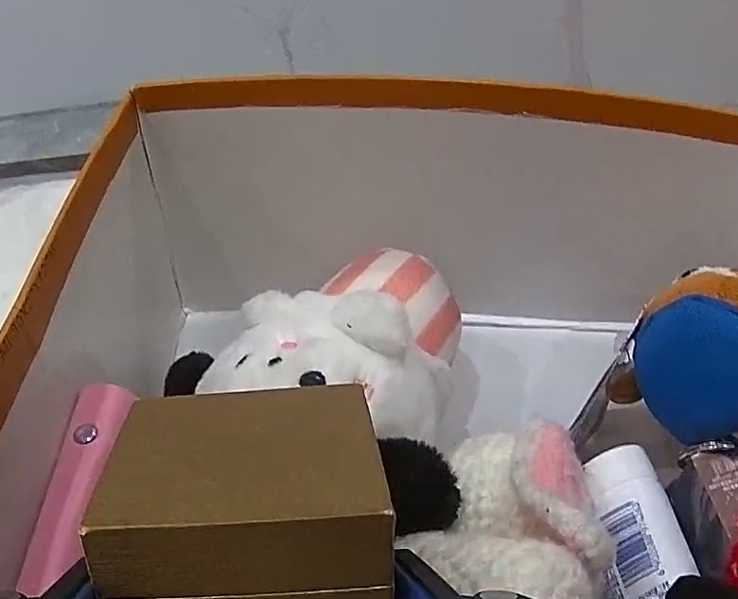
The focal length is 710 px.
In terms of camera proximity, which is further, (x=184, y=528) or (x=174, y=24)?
(x=174, y=24)

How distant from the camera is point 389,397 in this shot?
0.196 meters

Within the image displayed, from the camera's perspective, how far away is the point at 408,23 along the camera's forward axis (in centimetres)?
128.6

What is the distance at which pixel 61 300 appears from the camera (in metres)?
0.176

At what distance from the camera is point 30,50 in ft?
4.235

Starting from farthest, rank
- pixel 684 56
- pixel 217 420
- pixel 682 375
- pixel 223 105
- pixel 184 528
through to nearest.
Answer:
pixel 684 56, pixel 223 105, pixel 682 375, pixel 217 420, pixel 184 528

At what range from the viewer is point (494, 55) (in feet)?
4.329

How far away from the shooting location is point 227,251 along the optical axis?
0.281m

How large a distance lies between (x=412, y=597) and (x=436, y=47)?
1330 millimetres

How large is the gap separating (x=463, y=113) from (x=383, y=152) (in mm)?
33

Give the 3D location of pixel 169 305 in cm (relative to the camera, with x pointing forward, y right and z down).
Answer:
(27.5, -8.0, 0.2)

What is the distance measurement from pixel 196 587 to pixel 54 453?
7.8cm

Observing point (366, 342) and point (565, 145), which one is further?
point (565, 145)

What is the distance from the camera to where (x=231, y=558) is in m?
0.107

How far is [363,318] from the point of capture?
209mm

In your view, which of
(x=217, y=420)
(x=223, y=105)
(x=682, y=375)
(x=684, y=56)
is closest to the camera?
(x=217, y=420)

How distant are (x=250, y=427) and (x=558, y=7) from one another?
4.297 feet

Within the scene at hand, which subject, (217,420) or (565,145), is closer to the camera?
(217,420)

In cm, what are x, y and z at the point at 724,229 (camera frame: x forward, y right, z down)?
(26.8, 15.1, -3.3)

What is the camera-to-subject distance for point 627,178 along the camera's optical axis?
0.258 meters

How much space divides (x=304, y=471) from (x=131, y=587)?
3.7cm

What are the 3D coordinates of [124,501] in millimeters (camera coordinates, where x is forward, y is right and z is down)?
(110, -41, 34)

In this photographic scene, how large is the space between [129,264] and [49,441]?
0.083 meters
